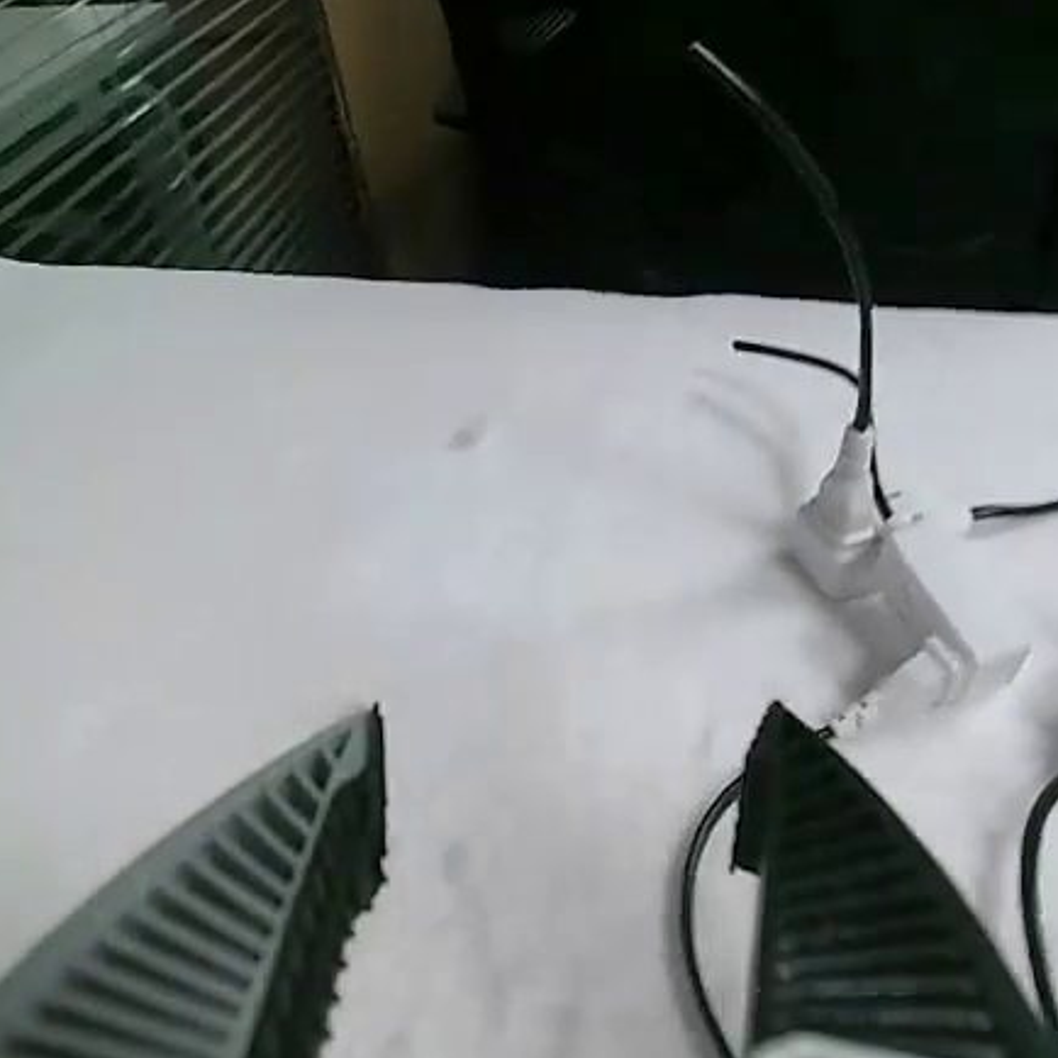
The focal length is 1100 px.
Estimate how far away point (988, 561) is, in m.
0.366
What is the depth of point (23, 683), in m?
0.364
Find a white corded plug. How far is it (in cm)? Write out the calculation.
Position in the image: (944, 627)
Opposite edges: (834, 464), (982, 694)
Span in pixels = √((982 - 834)² + (694 - 464)²) = 274 px
True span ≈ 7.9 cm
Distance = focal length × true span / span in pixels = 1100 × 7.9 / 274 = 31.7 cm
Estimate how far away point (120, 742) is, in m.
0.342
